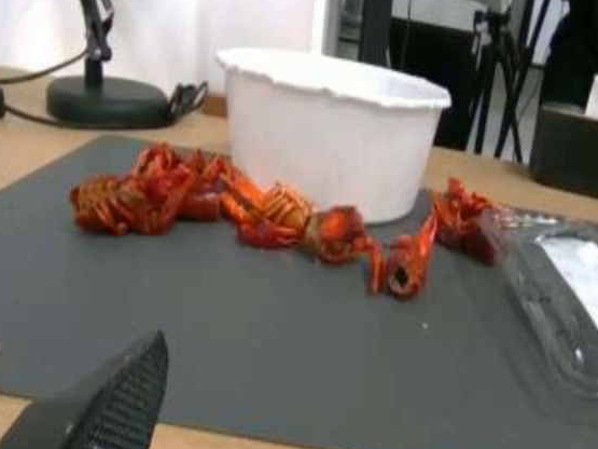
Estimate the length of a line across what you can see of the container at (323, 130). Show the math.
Actual span ≈ 18.7 cm
Opposite edges: (227, 104), (426, 159)
Apparent span = sqrt((426 - 227)^2 + (159 - 104)^2) = 206 px
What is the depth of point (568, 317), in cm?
31.8
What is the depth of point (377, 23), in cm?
92.0
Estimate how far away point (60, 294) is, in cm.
31.3
